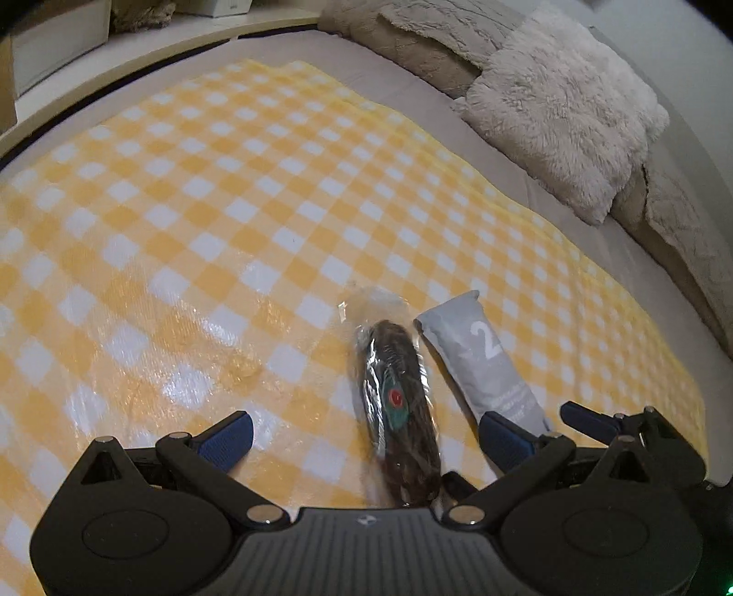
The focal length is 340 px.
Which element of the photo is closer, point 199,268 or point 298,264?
point 199,268

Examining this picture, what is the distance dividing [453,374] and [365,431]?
7.7cm

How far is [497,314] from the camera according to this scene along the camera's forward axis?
0.29 m

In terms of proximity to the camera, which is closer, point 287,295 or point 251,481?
point 251,481

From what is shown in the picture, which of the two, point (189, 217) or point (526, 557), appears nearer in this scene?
point (526, 557)

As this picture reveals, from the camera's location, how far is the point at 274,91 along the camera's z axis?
301 millimetres

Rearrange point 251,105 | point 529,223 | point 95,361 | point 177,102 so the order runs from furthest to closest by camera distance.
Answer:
point 529,223, point 251,105, point 177,102, point 95,361

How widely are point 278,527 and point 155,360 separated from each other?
0.12 m

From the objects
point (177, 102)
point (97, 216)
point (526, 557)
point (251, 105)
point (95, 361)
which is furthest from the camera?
point (251, 105)

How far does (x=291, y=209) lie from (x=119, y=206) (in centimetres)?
12.4

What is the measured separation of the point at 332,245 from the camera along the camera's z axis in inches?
9.37

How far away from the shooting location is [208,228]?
194 millimetres

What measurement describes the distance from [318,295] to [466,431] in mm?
132

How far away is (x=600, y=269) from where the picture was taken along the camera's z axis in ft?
1.43

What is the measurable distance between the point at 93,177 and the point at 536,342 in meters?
0.39

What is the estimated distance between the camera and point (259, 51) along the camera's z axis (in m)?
0.34

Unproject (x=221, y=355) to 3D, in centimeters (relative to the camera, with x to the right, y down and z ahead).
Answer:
(-7.4, 1.1, 16.4)

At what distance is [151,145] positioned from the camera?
0.651 ft

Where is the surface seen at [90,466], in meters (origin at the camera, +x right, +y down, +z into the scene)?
(-0.075, 0.036, 0.065)

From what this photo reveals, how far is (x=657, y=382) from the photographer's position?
37.4 cm

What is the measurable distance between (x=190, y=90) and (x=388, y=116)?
245 mm

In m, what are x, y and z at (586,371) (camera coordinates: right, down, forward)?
(0.236, 0.039, 0.312)

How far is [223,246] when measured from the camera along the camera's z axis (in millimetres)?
193
